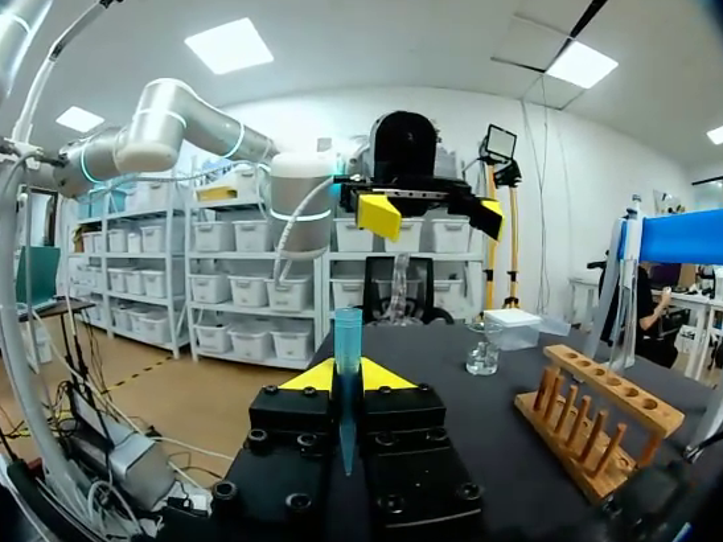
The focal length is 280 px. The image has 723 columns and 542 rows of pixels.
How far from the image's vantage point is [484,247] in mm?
1824

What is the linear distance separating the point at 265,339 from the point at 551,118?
11.805 feet

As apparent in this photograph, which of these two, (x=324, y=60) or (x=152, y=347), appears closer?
(x=324, y=60)

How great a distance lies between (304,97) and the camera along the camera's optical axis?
237.4 centimetres

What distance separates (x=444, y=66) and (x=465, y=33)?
494 millimetres

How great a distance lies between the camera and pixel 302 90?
7.747ft

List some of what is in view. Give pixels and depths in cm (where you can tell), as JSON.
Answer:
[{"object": "slim teal tapered tube", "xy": [346, 335], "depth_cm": 10.6}, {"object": "rack", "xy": [595, 419]}, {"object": "white box", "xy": [512, 328], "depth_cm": 52.5}, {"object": "small glass beaker", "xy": [483, 349]}]

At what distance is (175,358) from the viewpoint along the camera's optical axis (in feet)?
6.586

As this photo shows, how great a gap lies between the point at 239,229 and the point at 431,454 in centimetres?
213.7

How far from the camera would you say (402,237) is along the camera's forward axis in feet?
6.212

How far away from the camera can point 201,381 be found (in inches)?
67.37

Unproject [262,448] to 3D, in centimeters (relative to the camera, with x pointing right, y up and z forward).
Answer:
(-2.9, -5.3, 6.7)

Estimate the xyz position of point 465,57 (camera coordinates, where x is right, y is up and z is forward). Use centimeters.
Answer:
(91.8, 179.3, 173.3)

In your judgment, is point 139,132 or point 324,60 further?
point 324,60

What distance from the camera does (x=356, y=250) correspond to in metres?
1.924

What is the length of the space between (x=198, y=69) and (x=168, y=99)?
234.2cm

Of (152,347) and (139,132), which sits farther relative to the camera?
(152,347)

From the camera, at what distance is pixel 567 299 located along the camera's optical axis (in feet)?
7.519
